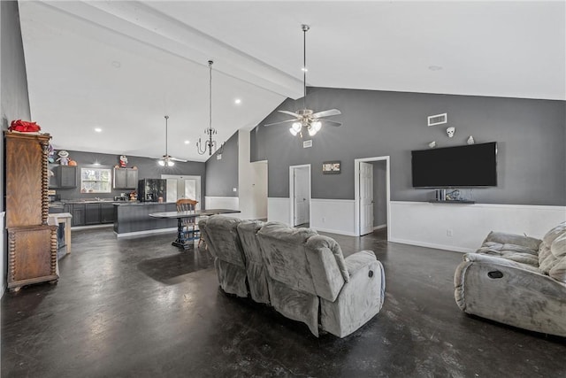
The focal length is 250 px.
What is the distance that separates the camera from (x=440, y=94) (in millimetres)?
5055

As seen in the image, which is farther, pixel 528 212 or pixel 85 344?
pixel 528 212

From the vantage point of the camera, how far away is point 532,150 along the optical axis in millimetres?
4195

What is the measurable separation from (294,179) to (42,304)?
6.22m

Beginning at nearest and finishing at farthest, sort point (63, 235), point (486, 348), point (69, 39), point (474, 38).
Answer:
point (486, 348), point (474, 38), point (69, 39), point (63, 235)

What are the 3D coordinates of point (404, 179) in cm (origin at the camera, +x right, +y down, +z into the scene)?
(269, -22, 562)

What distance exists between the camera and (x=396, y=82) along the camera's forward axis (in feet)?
15.8

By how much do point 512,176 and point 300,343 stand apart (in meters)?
4.69

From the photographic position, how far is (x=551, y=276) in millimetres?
2107

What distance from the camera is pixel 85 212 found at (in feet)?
25.4

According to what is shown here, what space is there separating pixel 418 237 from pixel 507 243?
2077 millimetres

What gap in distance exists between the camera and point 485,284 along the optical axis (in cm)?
235

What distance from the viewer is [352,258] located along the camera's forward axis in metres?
2.42

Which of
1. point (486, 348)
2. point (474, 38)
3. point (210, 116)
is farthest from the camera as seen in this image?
point (210, 116)

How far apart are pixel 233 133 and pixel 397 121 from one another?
569 centimetres

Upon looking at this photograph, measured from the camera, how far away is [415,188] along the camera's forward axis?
214 inches

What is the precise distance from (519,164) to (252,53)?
503 cm

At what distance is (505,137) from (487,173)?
661mm

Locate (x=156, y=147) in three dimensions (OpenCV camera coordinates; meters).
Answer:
(-4.47, -1.47, 9.01)

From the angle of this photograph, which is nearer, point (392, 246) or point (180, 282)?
point (180, 282)

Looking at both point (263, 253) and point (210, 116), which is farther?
point (210, 116)

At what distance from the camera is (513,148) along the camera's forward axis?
14.3 feet

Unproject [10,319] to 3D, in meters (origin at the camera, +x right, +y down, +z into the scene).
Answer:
(-2.61, 1.24, 2.43)
